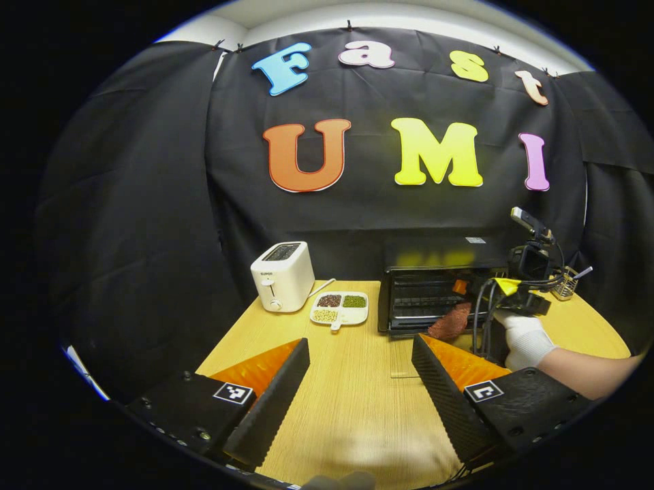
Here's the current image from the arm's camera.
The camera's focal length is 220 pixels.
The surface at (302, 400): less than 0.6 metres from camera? Yep
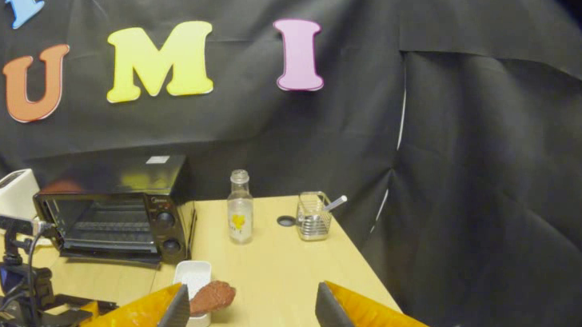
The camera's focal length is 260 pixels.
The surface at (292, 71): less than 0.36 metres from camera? Nope
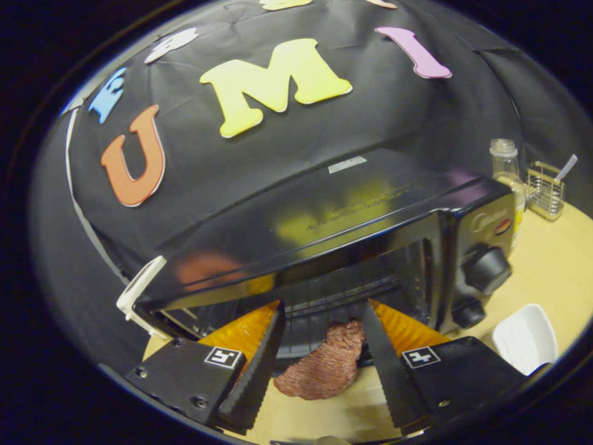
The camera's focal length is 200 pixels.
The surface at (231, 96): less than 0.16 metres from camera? Nope
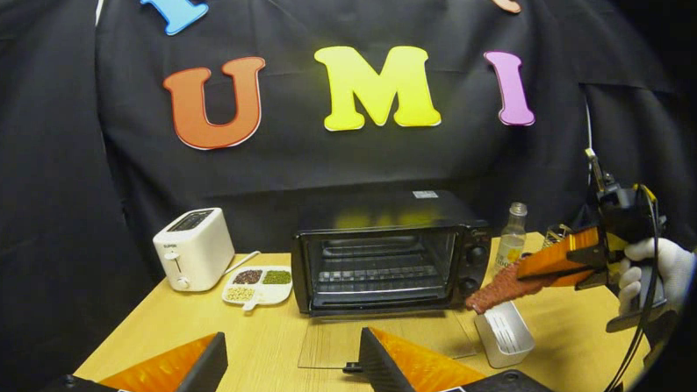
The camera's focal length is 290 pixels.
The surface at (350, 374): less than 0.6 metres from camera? Yep
